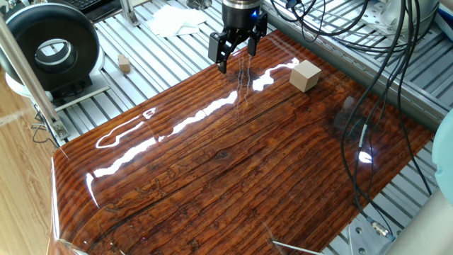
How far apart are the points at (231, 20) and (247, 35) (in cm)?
7.5
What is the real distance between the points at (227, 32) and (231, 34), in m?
0.009
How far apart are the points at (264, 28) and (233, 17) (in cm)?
11.9
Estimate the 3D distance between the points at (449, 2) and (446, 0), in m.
0.005
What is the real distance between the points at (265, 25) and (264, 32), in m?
0.02
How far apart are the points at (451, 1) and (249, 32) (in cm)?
38.1
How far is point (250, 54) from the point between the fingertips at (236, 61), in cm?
4.2
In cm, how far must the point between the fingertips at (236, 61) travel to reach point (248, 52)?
4.2
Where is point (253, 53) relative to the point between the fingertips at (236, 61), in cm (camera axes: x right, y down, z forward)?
3.8, -2.1, 0.7
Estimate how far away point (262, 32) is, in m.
0.72
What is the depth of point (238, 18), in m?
0.61
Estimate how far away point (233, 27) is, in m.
0.64
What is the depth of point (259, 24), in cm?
70.9
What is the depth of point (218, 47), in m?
0.65
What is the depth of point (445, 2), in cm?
35.9
